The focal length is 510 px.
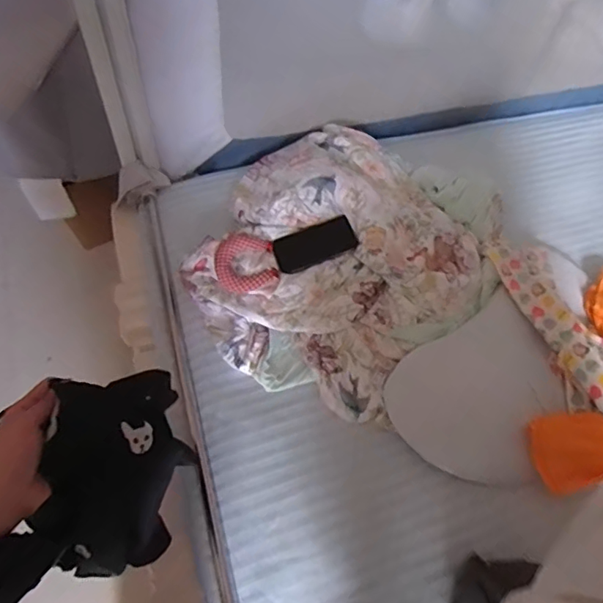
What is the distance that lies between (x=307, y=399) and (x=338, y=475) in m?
0.14

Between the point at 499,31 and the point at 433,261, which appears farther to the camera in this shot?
the point at 499,31

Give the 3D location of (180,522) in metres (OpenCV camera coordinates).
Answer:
(-0.189, 0.347, 0.845)

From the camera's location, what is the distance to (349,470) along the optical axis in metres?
0.88

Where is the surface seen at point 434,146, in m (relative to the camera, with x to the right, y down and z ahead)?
(0.333, -0.387, 1.246)

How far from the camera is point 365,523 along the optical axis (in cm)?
85.0

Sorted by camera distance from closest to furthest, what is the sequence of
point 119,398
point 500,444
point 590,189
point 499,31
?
point 119,398 → point 500,444 → point 590,189 → point 499,31

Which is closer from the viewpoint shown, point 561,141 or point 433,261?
point 433,261

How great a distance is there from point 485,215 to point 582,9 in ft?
3.58

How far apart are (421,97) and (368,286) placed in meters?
1.43

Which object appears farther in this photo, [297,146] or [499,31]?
[499,31]

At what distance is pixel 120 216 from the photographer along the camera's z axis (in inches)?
46.06

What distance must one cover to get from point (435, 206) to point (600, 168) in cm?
50.5

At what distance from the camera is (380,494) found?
86.6 cm

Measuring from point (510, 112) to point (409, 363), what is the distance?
2.664ft

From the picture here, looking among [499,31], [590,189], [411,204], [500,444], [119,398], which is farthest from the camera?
[499,31]

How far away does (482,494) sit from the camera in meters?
0.86

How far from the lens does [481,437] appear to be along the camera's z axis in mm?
873

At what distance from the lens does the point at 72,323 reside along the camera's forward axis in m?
1.86

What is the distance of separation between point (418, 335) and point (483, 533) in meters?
0.34

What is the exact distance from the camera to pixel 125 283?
43.09 inches

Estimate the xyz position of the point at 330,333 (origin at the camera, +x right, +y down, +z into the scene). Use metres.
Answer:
(0.055, 0.059, 0.957)

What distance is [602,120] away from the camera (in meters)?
1.30
